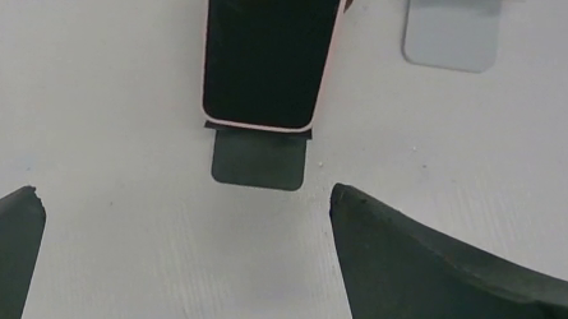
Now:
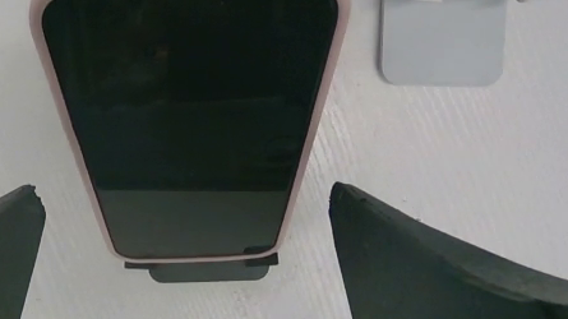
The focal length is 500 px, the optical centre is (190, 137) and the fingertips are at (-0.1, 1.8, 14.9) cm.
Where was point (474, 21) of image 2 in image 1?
[474, 24]
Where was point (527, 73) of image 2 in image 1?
[509, 65]
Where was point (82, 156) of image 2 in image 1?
[208, 10]
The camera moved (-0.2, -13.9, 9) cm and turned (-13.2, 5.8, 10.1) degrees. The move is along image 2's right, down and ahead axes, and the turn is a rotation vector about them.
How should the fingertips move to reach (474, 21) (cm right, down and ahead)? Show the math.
Match in image 1: (474, 24)
Lens distortion: small
Corrected for the turn = (474, 24) rotated by (13.2, -5.8, -10.1) degrees = (398, -144)
Disparity in y = -144 - 21 = -165 px
Pixels from centre = -144 - 137 = -281 px
Depth = (focal length * move down - pixels from centre * move ahead) / disparity = (500 * (-13.9) - (-281) * 9) / (-165) = (-6950 - (-2529)) / (-165) = -4421 / (-165) = 26.8 cm
Right of the camera ~ 15.4 cm
Down from the camera ~ -6.3 cm
Offset = (right, down, depth) - fingertips = (15.4, -6.3, 26.8) - (-0.1, 1.8, 14.9) = (15.5, -8.1, 11.9) cm
Between the fingers? no
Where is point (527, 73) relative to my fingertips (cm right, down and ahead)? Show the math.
Match in image 1: (509, 65)
Lens distortion: small
Corrected for the turn = (509, 65) rotated by (13.2, -5.8, -10.1) degrees = (434, -104)
Disparity in y = -104 - 73 = -177 px
Pixels from centre = -104 - 137 = -241 px
Depth = (focal length * move down - pixels from centre * move ahead) / disparity = (500 * (-13.9) - (-241) * 9) / (-177) = (-6950 - (-2169)) / (-177) = -4781 / (-177) = 27.0 cm
Right of the camera ~ 18.5 cm
Down from the camera ~ -3.5 cm
Offset = (right, down, depth) - fingertips = (18.5, -3.5, 27.0) - (-0.1, 1.8, 14.9) = (18.6, -5.3, 12.1) cm
Between the fingers? no
